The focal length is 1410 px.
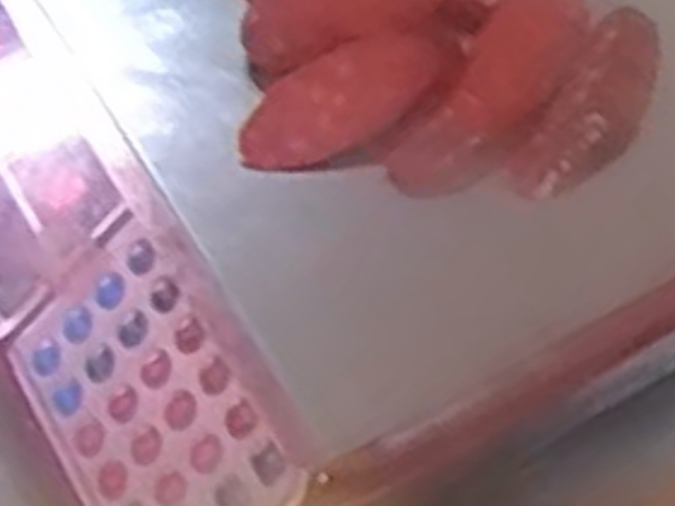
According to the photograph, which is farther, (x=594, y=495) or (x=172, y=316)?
(x=594, y=495)

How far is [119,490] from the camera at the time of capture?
510mm

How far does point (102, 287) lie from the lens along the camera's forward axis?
529 mm

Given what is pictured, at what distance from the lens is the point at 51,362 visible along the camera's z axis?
1.756 ft

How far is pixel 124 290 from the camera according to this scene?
524 millimetres

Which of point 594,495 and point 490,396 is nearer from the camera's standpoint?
point 490,396

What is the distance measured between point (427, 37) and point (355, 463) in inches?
6.17

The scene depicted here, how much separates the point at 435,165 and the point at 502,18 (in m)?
0.065

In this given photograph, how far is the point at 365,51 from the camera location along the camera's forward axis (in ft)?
1.684

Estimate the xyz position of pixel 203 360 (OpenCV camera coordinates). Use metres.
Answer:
(-0.046, 0.037, 0.501)

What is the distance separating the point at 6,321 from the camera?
0.557 meters

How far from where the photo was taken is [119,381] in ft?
1.698

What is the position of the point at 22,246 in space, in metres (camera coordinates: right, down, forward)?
(-0.120, -0.003, 0.560)

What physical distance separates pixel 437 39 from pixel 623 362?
139 mm

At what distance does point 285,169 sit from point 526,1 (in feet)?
0.386

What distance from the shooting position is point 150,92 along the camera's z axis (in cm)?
54.5

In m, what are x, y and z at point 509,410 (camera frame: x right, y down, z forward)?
(0.062, 0.056, 0.505)

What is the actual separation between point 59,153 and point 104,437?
114 mm

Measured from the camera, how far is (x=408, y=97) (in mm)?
513

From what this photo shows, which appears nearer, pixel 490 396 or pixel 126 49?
pixel 490 396

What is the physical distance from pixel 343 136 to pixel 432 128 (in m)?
0.033
